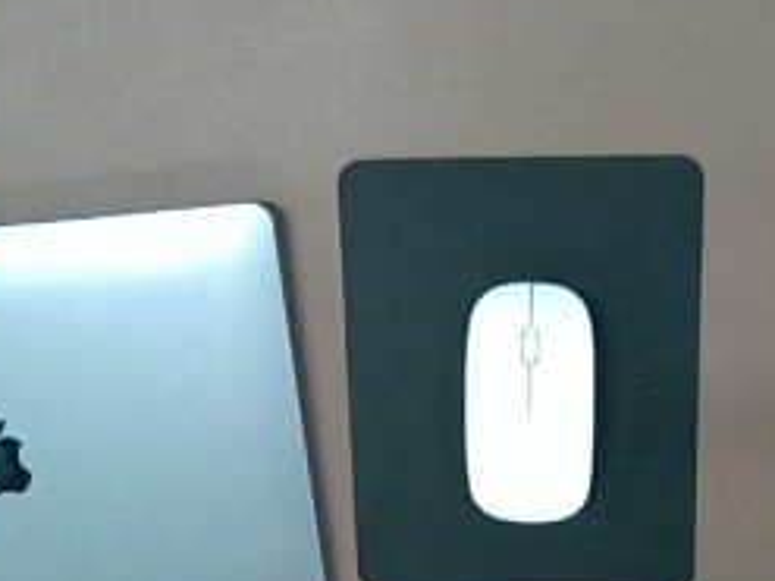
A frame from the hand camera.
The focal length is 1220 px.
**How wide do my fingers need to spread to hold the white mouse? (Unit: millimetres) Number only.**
56

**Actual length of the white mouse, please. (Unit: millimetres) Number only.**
110

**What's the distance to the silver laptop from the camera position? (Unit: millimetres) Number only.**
578

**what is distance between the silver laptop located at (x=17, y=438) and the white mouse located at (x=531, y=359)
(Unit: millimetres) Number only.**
250

